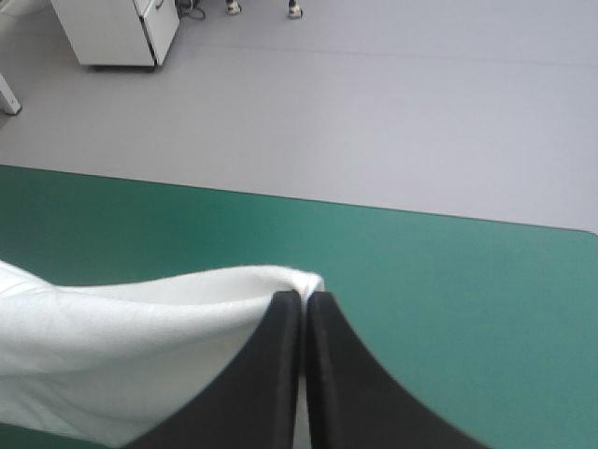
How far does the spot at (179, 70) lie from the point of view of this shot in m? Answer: 2.36 meters
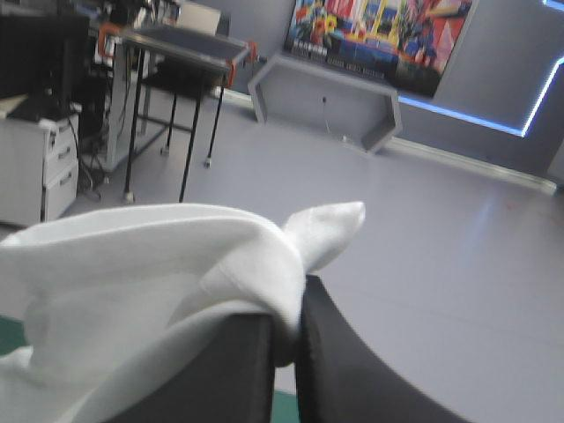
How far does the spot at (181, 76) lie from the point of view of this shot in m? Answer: 2.95 meters
